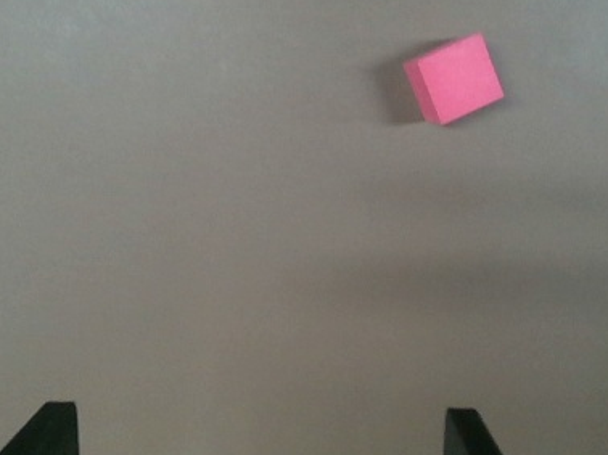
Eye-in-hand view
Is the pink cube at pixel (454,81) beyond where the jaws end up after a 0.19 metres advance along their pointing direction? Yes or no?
yes

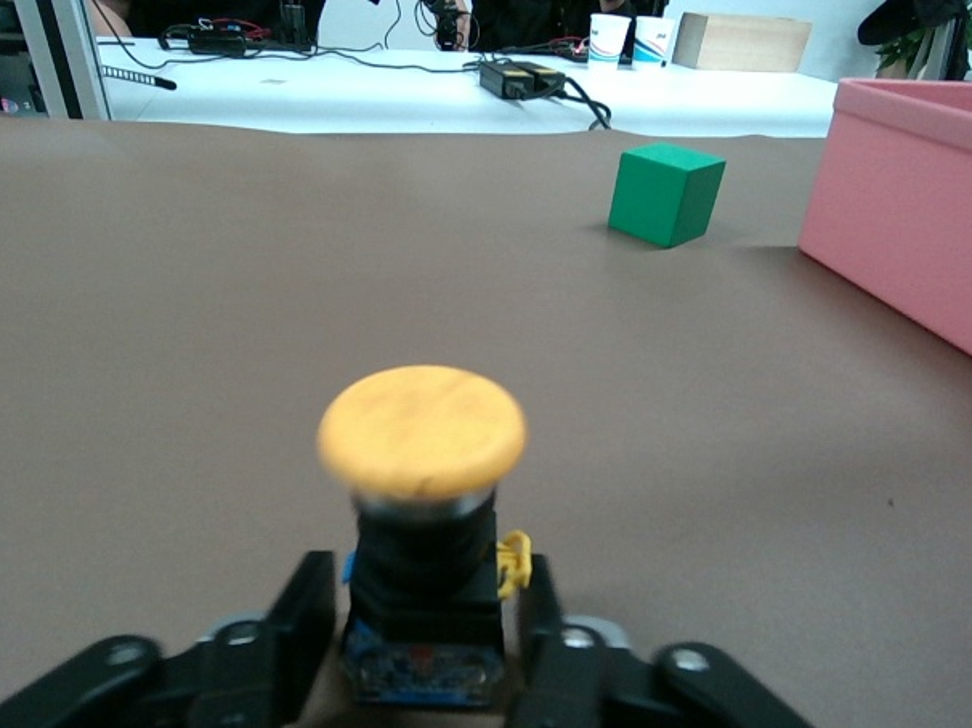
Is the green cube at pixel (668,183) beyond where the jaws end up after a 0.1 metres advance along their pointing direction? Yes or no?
yes

